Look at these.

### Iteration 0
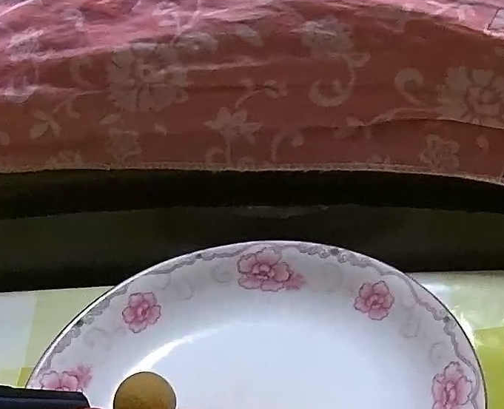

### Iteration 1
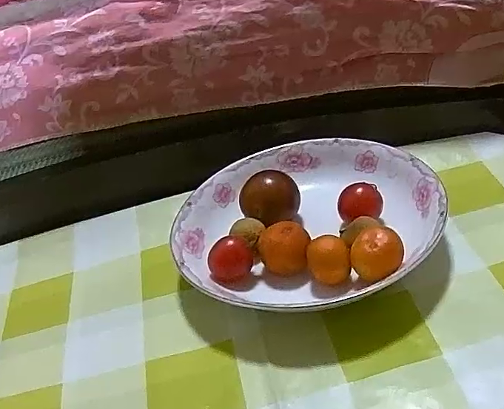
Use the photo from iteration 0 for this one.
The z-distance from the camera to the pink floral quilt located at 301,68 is 26.1 centimetres.
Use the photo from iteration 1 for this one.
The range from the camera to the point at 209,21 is 41.9 centimetres.
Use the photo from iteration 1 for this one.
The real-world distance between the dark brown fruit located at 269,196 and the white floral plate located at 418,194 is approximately 10.1 centimetres.
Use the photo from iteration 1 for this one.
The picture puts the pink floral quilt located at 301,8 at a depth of 41.4 centimetres.
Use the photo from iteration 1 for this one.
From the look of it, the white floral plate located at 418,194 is 36.5 centimetres from the camera.
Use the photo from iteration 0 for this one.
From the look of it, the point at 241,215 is 27.9 centimetres from the camera.
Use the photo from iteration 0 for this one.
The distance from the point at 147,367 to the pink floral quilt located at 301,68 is 15.8 centimetres.
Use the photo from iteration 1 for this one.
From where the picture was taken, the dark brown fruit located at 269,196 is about 37.4 centimetres away.
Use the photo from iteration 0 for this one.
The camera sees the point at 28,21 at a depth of 28.6 centimetres.
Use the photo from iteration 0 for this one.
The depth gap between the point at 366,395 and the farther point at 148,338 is 4.1 centimetres.
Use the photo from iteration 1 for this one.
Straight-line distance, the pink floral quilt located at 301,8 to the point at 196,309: 24.4 centimetres.
